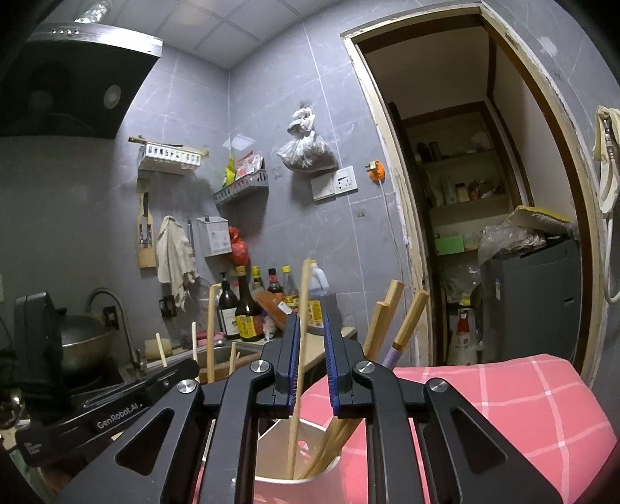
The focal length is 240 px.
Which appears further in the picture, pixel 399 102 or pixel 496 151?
pixel 399 102

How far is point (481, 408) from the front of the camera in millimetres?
209

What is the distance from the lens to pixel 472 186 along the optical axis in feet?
5.08

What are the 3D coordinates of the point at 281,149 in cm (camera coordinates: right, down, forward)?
(-9.7, -40.5, 81.3)

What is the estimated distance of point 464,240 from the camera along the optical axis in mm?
1623

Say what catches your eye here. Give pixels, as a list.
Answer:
- cup (310, 481)

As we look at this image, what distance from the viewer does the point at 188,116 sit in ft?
2.99

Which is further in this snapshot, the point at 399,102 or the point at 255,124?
the point at 399,102

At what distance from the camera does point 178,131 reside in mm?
867

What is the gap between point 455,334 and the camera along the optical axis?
4.650 ft

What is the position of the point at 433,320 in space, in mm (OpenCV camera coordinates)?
(440, 214, 730)

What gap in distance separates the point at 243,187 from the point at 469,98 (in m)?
2.01

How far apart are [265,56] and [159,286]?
130.3cm

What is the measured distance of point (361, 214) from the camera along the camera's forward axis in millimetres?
769

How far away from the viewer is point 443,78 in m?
1.26

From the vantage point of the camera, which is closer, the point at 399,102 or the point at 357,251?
the point at 357,251

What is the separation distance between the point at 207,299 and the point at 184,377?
82.0cm

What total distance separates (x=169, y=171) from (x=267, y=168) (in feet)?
1.41
